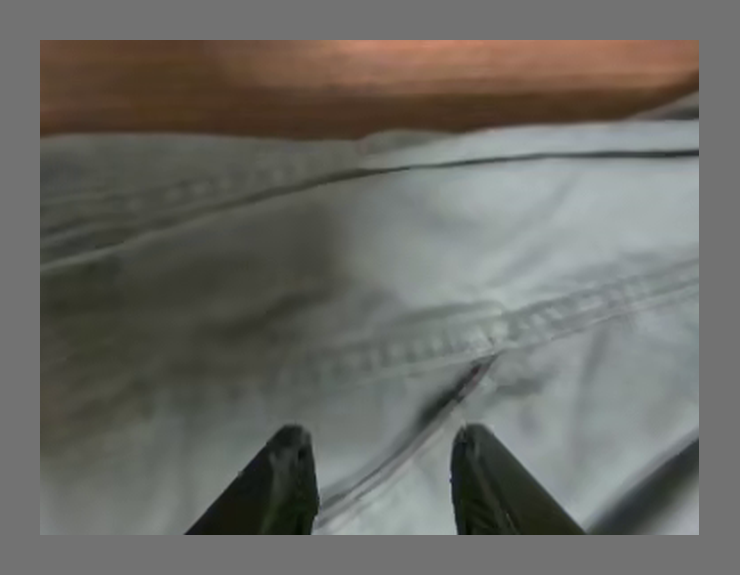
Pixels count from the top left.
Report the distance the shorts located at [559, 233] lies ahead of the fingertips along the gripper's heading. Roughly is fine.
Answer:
0.12 metres.
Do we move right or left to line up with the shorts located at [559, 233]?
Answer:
Right.
